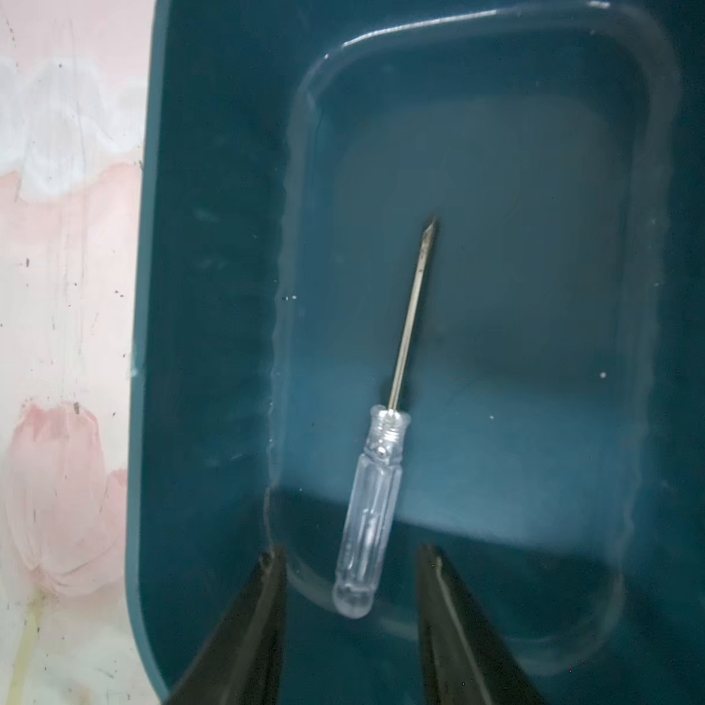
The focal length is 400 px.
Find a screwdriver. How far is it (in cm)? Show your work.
Position in the image: (370, 515)
Edge pixels: (348, 617), (432, 217)
Apparent size = √((432 − 348)² + (617 − 217)²) = 409 px
Physical size ≈ 15.3 cm
Depth = focal length × physical size / apparent size = 400 × 15.3 / 409 = 15.0 cm
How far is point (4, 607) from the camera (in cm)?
24.4
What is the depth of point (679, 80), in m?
0.120
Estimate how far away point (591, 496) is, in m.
0.136
